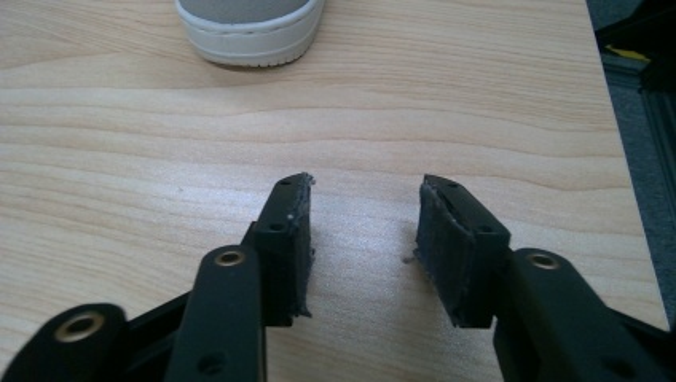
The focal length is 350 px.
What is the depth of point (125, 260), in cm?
10.8
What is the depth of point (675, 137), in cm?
82.9
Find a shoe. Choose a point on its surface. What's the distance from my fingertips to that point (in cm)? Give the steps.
Where the fingertips would meet: pixel (364, 210), depth ≈ 11.2 cm
Shoe: pixel (244, 32), depth ≈ 13.1 cm
Forward = object depth − fingertip depth = 13.1 − 11.2 = 1.9 cm
Right of the fingertips ≈ -4.4 cm
Down from the fingertips ≈ -6.7 cm
Straight-line distance = √(forward² + right² + down²) = √(1.9² + (-4.4)² + (-6.7)²) = 8.2 cm
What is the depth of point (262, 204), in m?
0.119
